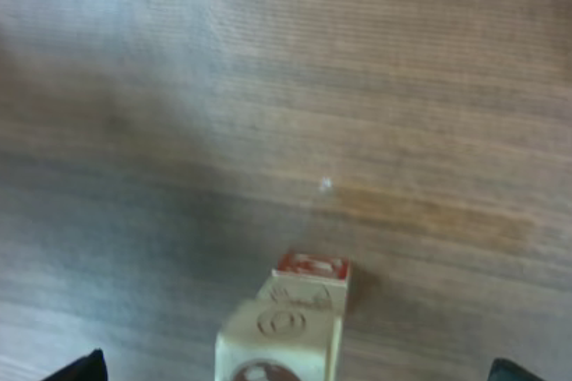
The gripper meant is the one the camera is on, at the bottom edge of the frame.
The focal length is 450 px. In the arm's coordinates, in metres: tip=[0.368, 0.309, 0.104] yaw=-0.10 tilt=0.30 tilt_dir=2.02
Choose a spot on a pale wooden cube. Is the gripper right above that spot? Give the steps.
Pale wooden cube: pixel (276, 341)
Going straight down, the gripper lands at: (336, 248)
Offset right in the picture ≈ -0.010 m
Offset up in the picture ≈ -0.005 m
Picture right, in the arm's axes = (cos(yaw), sin(yaw)) = (cos(-0.10), sin(-0.10)) = (0.995, -0.100)
Picture up, in the arm's axes = (-sin(yaw), cos(yaw)) = (0.100, 0.995)
Move = offset right × picture right + offset up × picture up = -0.010 × (0.995, -0.100) + (-0.005) × (0.100, 0.995) = (-0.010, -0.004) m
Goal = tip + move = (0.368, 0.309) + (-0.010, -0.004) = (0.358, 0.305) m
Length of the move = √((-0.010)² + (-0.004)²) = 0.011 m
Lined up (within 0.02 m)? 0.011 < 0.02, so yes
